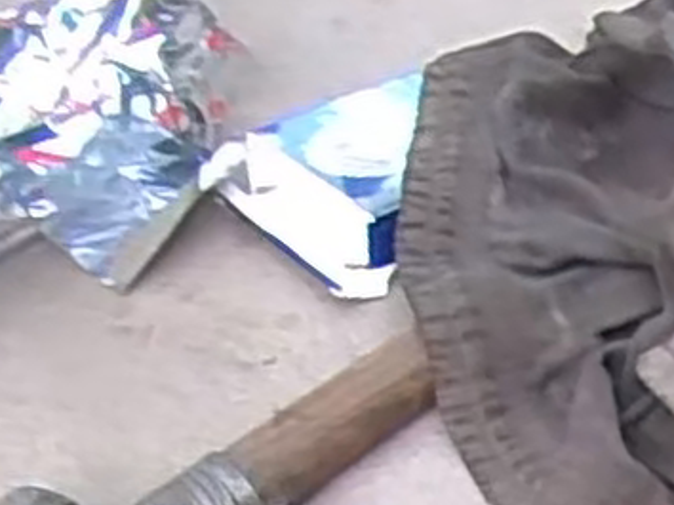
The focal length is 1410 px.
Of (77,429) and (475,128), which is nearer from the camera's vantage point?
(77,429)

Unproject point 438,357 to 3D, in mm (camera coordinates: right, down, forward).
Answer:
(41, 42, 565)

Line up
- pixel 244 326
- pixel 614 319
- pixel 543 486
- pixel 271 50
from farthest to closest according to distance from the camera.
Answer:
1. pixel 271 50
2. pixel 244 326
3. pixel 614 319
4. pixel 543 486

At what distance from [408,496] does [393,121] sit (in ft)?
0.714

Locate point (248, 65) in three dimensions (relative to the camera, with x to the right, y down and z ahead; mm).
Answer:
(-48, -102, 777)

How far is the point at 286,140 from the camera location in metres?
0.668

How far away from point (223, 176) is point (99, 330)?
3.71 inches

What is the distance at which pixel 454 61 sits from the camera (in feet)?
2.237

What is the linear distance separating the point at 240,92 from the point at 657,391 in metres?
0.342

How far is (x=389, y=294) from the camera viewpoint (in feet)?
2.074

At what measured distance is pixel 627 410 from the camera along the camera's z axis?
0.544m

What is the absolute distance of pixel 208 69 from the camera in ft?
2.414

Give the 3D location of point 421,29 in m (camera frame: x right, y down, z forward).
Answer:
(0.051, -0.133, 0.844)

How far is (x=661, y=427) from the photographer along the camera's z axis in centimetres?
52.9

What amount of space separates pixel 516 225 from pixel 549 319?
2.38 inches

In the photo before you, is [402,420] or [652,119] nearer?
[402,420]

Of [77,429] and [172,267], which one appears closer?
[77,429]

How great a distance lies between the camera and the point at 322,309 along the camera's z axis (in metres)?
0.631

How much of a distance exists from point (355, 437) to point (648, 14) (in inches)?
14.97

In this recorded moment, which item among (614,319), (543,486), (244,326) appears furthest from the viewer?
(244,326)

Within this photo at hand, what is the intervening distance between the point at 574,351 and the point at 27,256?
27.5 centimetres

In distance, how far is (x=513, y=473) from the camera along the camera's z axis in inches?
21.35

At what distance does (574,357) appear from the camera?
573mm
